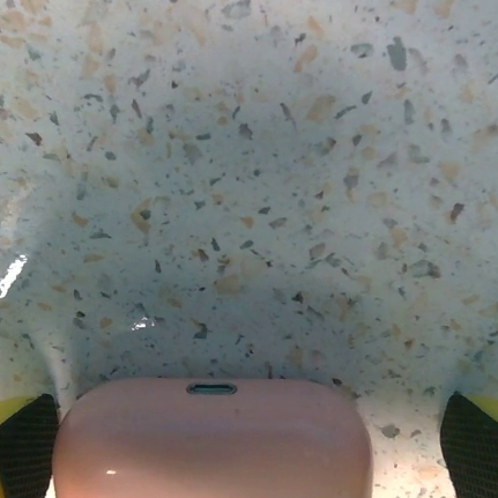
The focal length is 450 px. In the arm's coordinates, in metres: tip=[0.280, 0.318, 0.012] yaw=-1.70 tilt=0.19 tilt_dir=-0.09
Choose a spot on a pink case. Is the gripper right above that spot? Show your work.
Pink case: at (212, 454)
Where the gripper would land: (248, 418)
Error right in the picture ≈ -0.007 m
Error up in the picture ≈ 0.005 m (measured parallel to the ground, though from here the point appears below the landing spot)
Picture right, in the arm's axes = (cos(yaw), sin(yaw)) = (cos(-1.70), sin(-1.70)) = (-0.129, -0.992)
Picture up, in the arm's axes = (-sin(yaw), cos(yaw)) = (0.992, -0.129)
Move = error right * picture right + error up * picture up = -0.007 * (-0.129, -0.992) + 0.005 * (0.992, -0.129) = (0.006, 0.006) m
Goal = tip + move = (0.280, 0.318) + (0.006, 0.006) = (0.286, 0.324) m
Length of the move = sqrt(0.006^2 + 0.006^2) = 0.008 m
Lined up (within 0.02 m)? 0.008 < 0.02, so yes
